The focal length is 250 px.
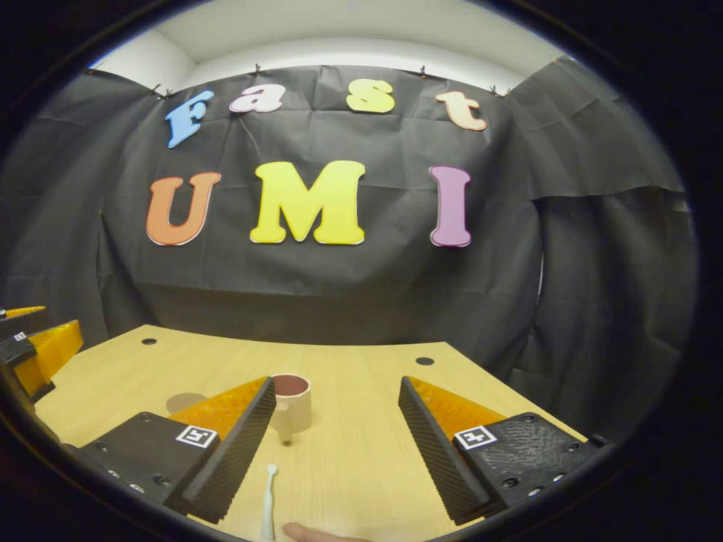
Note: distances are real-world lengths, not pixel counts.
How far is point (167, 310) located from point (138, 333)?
15.3 centimetres

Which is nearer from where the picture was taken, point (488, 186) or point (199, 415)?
point (199, 415)

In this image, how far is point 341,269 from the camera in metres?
0.707

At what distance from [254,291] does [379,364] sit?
1.440ft

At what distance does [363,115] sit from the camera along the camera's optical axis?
2.400 ft

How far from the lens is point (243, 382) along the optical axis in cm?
42.8

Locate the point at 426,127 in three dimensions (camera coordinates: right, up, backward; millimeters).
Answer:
(264, 620, -748)

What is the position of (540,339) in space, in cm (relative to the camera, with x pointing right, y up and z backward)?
(68.6, -27.9, -69.1)

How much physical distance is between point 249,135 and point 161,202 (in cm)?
43.5

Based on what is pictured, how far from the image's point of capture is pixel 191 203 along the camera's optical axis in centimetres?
65.6

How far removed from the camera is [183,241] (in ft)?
2.129

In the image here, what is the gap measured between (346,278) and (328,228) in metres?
0.179

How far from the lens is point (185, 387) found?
0.349m

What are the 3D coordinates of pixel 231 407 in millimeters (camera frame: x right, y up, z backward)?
(-62, -77, -88)

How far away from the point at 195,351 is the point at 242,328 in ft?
0.614

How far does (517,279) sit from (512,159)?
0.551 meters

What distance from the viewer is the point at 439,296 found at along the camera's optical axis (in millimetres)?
753

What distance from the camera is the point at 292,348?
0.651 m

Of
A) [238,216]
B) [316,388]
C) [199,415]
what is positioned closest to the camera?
[199,415]

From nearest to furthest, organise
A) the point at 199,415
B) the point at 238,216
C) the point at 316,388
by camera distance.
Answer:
the point at 199,415
the point at 316,388
the point at 238,216

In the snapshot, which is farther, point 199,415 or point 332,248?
point 332,248

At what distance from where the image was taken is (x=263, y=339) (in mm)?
698
